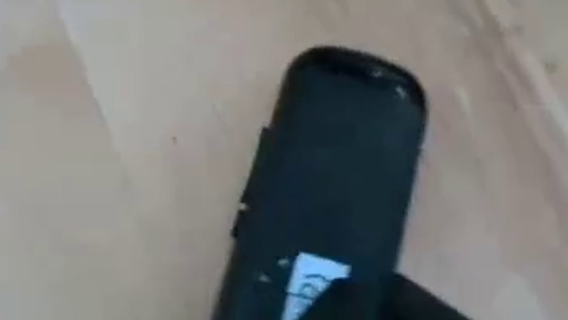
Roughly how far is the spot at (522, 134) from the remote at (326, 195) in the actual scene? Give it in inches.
2.9

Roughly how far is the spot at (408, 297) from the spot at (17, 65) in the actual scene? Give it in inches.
4.9

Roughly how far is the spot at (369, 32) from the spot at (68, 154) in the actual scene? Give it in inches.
3.6

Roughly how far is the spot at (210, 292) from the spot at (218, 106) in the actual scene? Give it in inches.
2.0

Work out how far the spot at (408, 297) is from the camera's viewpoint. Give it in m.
0.089

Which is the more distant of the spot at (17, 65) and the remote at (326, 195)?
spot at (17, 65)

